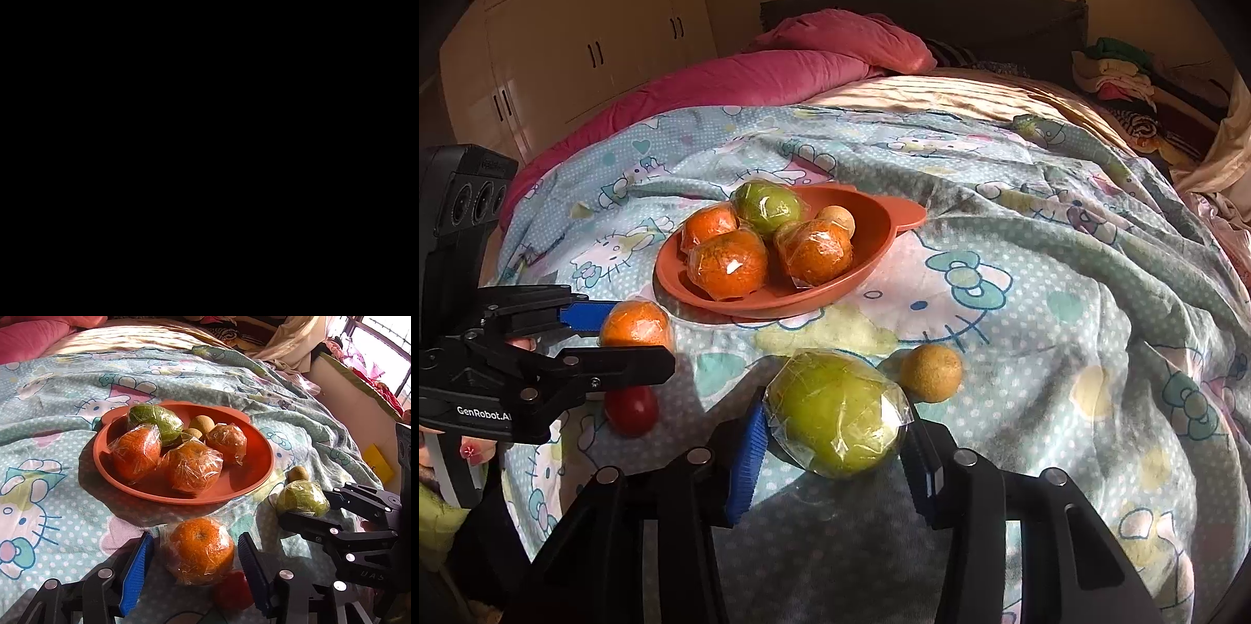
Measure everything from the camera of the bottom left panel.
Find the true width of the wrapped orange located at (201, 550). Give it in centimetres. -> 3.9
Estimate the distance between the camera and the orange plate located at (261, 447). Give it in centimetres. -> 17.5
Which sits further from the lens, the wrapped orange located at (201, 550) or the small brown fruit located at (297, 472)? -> small brown fruit
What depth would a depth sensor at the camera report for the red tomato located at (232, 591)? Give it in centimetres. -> 10.0
